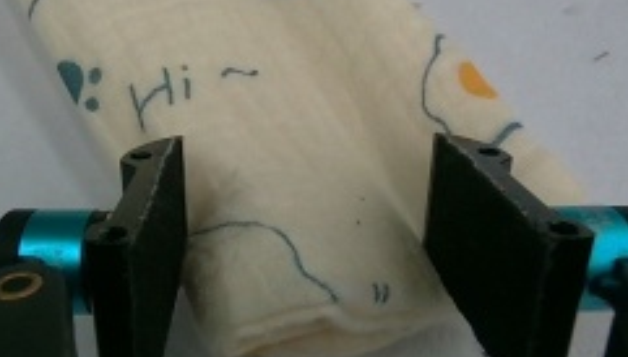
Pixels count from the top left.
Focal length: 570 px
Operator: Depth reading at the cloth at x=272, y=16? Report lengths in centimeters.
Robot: 13.0 centimetres
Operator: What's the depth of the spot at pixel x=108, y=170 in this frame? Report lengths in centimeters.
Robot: 11.3 centimetres
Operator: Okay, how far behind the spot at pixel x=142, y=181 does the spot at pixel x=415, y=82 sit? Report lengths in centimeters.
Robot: 3.2 centimetres
